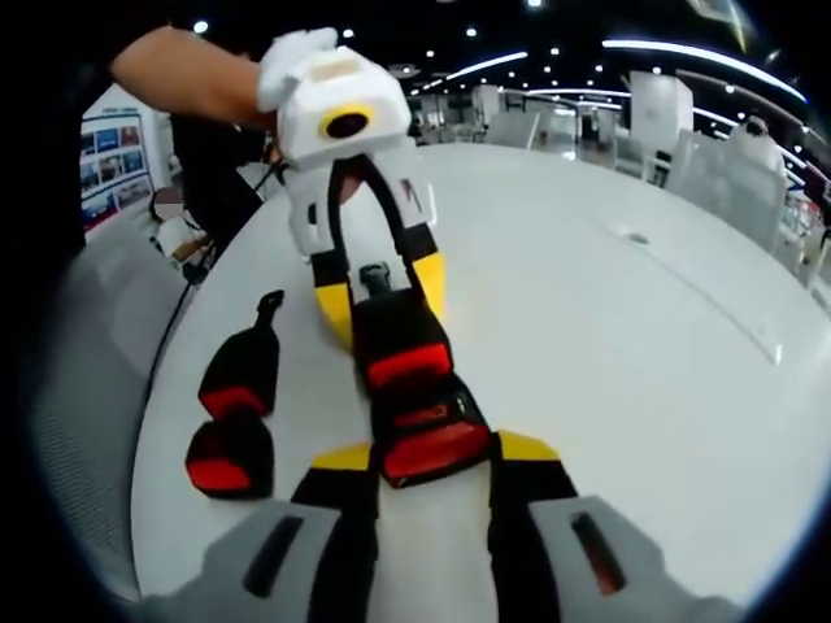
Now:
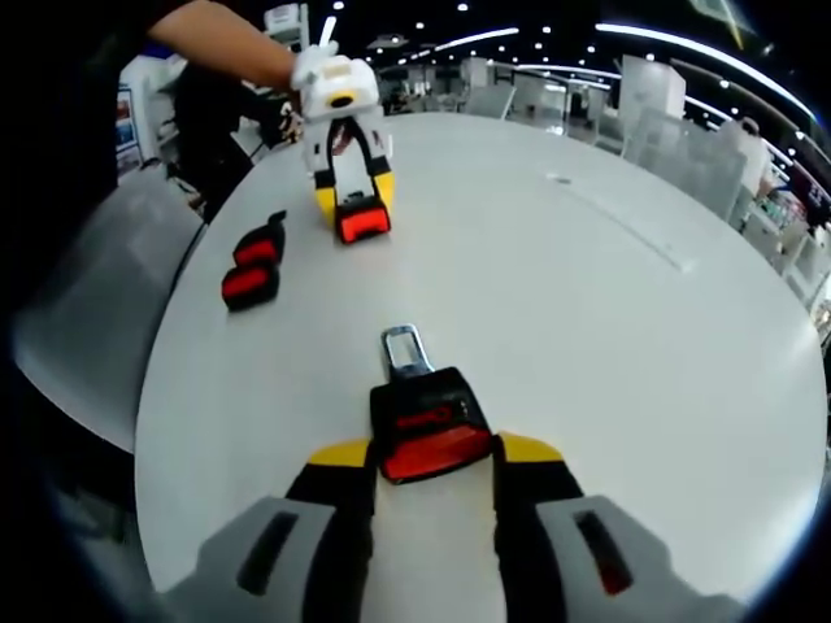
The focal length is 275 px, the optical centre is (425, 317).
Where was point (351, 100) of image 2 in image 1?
[364, 122]
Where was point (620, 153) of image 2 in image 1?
[641, 177]
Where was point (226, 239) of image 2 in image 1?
[208, 326]
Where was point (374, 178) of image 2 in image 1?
[411, 263]
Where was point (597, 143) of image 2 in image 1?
[617, 167]
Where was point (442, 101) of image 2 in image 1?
[457, 132]
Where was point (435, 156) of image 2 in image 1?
[473, 203]
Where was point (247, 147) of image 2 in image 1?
[252, 181]
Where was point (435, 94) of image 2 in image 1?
[449, 124]
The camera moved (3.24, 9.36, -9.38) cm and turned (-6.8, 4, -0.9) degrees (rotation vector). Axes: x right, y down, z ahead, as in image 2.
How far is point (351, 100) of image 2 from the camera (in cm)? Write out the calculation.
Same point in image 1: (364, 122)
Lens distortion: too large to triangulate
Estimated depth ≈ 19.0 cm
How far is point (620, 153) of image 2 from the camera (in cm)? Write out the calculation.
Same point in image 1: (641, 177)
Lens distortion: too large to triangulate
Estimated depth ≈ 185.8 cm
